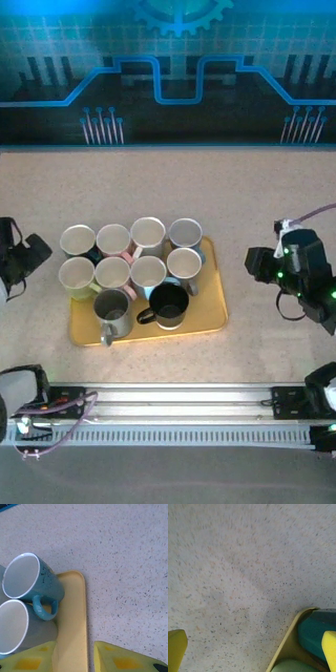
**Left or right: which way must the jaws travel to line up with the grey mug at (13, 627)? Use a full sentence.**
To reach the grey mug at (13, 627), the hand has to go left.

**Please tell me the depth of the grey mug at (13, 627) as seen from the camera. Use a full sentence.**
The picture puts the grey mug at (13, 627) at a depth of 27 cm.

